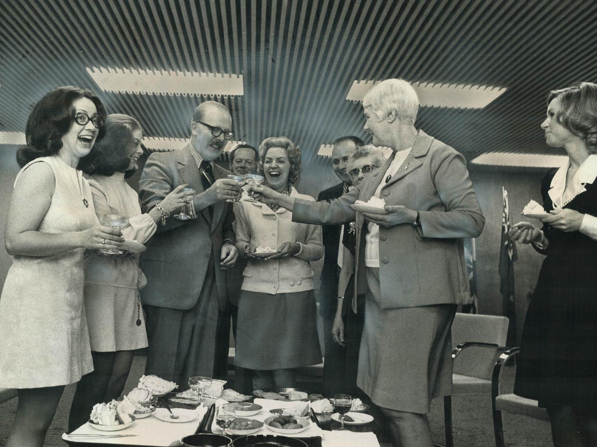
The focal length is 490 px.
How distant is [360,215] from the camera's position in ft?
8.93

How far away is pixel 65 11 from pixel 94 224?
59.4 inches

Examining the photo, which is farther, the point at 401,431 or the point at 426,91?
the point at 426,91

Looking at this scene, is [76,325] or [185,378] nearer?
[76,325]

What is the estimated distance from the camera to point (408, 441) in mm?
2117

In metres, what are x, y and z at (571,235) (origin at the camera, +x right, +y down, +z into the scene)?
(1.21, 0.05, 2.18)

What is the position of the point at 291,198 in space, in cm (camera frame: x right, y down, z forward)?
(-4, -14, 282)

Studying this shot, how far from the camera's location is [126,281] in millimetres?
2586

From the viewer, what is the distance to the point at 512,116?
320cm

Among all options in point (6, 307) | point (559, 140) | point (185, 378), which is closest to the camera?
point (6, 307)

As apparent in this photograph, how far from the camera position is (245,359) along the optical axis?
3048 mm

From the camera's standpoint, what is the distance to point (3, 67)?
3.09 metres

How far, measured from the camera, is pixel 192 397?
202 cm

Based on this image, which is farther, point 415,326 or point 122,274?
point 122,274

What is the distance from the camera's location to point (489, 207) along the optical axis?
2999mm

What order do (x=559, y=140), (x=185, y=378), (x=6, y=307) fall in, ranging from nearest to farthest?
(x=6, y=307) → (x=559, y=140) → (x=185, y=378)

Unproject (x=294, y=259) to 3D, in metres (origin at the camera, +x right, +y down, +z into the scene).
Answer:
(-0.03, 0.22, 3.09)

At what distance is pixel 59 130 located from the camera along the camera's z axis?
2.23 meters

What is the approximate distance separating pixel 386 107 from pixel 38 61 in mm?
2216

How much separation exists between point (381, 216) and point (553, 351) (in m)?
0.94

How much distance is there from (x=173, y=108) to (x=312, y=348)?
5.93ft

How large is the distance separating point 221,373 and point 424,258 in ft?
5.46

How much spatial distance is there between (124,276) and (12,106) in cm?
139
